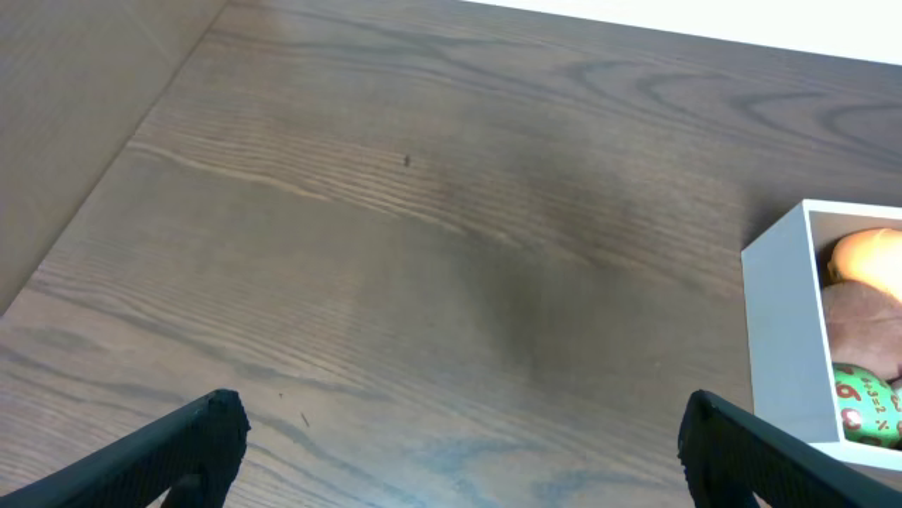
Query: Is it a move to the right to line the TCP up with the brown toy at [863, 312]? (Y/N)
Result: Y
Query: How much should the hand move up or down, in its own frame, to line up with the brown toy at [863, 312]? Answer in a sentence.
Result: The TCP, moving up or down in the tool frame to center on the brown toy at [863, 312], needs to go 11.9 cm down.
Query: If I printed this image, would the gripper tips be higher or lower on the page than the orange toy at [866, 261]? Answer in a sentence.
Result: In the image, the gripper tips appear lower than the orange toy at [866, 261].
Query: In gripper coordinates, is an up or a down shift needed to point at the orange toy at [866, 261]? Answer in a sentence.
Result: In the gripper's own frame, pointing straight at the orange toy at [866, 261] requires the gripper to move down.
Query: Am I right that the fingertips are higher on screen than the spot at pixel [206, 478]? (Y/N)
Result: Y.
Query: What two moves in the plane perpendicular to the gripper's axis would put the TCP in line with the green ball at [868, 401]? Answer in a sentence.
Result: In gripper coordinates, pointing the fingers straight at the green ball at [868, 401] calls for a shift of 29.2 cm to the right and 16.1 cm down.
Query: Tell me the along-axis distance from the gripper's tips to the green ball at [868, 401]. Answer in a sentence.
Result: Along the gripper's pointing direction, the green ball at [868, 401] lies ahead of the fingertips by 17.1 cm.
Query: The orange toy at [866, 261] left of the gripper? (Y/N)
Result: N
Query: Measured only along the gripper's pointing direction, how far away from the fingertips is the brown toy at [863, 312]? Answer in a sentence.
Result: The approach depth from the fingertips to the brown toy at [863, 312] is about 22.0 cm.
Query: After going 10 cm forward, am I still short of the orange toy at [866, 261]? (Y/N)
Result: Y
